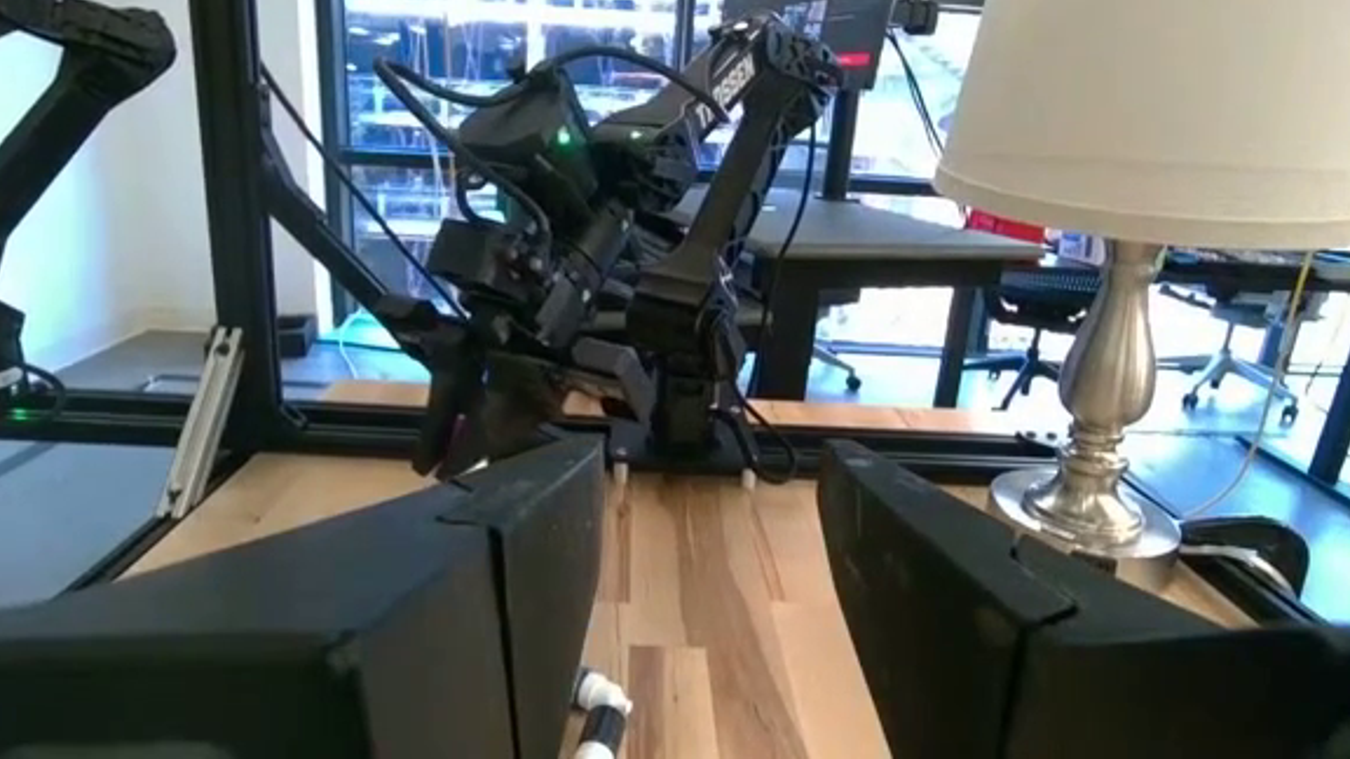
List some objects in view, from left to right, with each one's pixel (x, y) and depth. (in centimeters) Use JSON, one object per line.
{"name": "gray desk", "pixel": [835, 244], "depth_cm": 95.4}
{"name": "black office chair", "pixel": [1039, 301], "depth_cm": 284.7}
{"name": "black office chair", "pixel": [1236, 310], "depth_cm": 307.8}
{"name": "black computer mouse", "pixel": [1283, 549], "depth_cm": 52.3}

